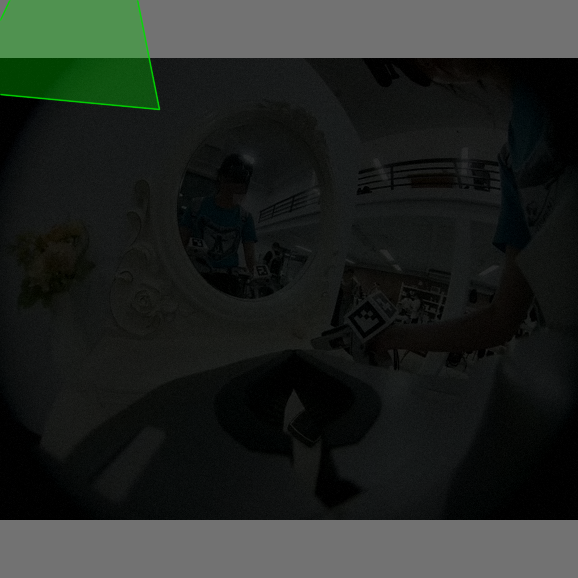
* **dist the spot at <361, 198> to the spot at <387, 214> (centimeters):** 64.7
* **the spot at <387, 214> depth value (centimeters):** 192.9
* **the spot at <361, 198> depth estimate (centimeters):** 223.9
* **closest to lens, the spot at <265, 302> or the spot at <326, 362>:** spot at <326, 362>
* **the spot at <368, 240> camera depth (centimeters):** 358.8
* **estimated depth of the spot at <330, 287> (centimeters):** 57.1
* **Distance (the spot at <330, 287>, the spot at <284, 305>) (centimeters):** 25.8
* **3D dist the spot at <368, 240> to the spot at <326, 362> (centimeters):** 439.1
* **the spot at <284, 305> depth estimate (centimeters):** 40.8
